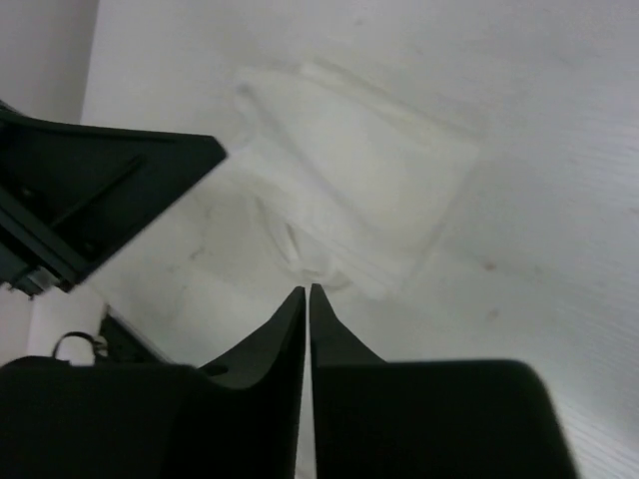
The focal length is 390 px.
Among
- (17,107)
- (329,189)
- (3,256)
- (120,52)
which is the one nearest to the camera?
(3,256)

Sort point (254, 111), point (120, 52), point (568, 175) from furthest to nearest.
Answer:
point (120, 52) > point (254, 111) > point (568, 175)

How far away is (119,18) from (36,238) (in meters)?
0.431

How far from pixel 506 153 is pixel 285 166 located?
166mm

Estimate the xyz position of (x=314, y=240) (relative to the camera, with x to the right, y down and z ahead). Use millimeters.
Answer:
(-6, -2, 302)

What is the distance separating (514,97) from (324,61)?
0.140 metres

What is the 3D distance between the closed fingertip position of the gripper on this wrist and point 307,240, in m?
0.159

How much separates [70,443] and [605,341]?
23.7cm

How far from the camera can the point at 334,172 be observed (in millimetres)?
290

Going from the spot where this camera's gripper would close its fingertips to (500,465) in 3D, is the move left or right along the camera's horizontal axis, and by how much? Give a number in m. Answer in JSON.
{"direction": "right", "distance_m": 0.018}

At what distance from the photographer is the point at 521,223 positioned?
219 mm

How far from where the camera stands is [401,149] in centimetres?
25.9

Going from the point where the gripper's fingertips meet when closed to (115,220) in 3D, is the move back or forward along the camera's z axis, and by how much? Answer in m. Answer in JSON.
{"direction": "forward", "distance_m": 0.023}

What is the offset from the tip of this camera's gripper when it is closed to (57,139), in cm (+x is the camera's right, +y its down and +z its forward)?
(-10.3, -6.2, 1.0)

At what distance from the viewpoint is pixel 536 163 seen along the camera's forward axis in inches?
8.43

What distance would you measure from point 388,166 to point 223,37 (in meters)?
0.215

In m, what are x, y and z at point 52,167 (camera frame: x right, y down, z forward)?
(-0.111, -0.031, 0.160)

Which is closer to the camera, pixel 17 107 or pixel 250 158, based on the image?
pixel 250 158

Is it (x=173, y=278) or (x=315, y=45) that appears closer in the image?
(x=315, y=45)

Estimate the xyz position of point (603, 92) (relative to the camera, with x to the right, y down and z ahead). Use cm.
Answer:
(14.3, -7.6, 19.6)

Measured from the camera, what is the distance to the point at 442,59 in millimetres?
243

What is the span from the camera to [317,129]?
29.9cm

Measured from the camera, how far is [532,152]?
0.215m

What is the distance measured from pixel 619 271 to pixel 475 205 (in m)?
0.079

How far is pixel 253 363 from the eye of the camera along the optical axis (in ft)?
0.256

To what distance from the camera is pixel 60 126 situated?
155mm

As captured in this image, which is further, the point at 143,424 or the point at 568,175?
the point at 568,175
